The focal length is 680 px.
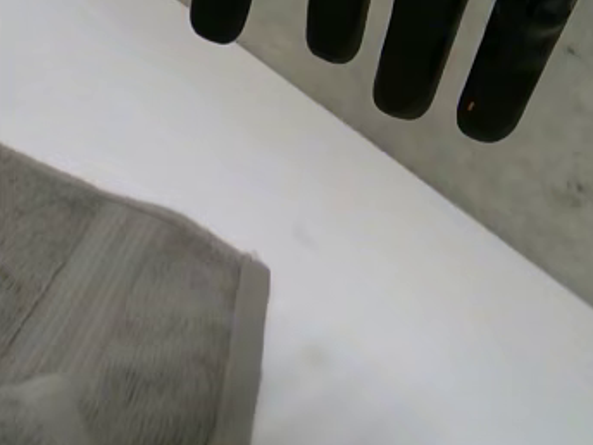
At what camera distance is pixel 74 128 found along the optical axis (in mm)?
442

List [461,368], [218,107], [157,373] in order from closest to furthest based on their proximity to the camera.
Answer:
[157,373]
[461,368]
[218,107]

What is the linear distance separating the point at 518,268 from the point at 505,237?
4.8cm

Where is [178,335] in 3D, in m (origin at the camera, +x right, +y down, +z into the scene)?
(-0.055, 0.053, 0.314)

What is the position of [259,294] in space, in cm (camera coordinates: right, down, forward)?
(-2.1, 4.0, 37.7)

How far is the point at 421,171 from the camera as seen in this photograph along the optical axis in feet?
2.261

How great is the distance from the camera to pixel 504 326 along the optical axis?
0.503 metres

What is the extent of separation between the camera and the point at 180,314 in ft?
1.073

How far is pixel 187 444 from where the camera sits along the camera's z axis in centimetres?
26.4

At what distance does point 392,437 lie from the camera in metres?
0.337

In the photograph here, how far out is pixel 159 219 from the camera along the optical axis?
38.4cm

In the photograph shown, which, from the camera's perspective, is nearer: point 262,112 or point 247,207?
point 247,207

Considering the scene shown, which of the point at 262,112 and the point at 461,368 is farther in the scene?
the point at 262,112

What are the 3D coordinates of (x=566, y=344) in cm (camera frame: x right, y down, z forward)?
(20.2, 9.2, 53.1)

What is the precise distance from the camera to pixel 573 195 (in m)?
0.618

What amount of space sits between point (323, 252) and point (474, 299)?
131 millimetres

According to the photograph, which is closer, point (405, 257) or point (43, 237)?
point (43, 237)

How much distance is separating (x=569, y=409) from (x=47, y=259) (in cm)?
33.8

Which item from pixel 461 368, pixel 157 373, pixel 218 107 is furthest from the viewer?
pixel 218 107

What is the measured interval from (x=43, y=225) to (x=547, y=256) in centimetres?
46.8

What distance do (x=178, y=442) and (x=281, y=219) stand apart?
22.8 cm

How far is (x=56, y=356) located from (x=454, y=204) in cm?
48.3

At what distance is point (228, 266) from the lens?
0.383m
